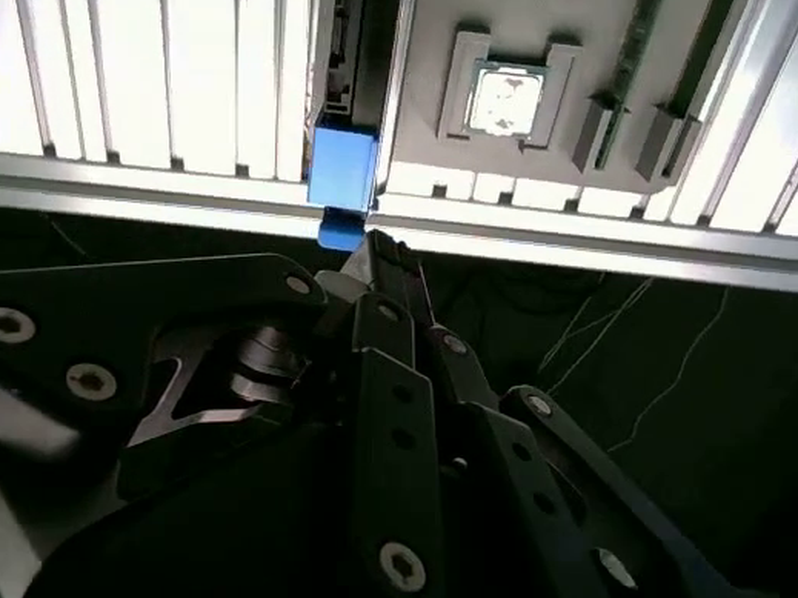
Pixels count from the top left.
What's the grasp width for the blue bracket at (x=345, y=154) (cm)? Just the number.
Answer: 2.1
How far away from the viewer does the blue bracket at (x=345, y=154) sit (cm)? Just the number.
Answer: 19.3
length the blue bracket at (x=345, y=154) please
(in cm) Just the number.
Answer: 3.8
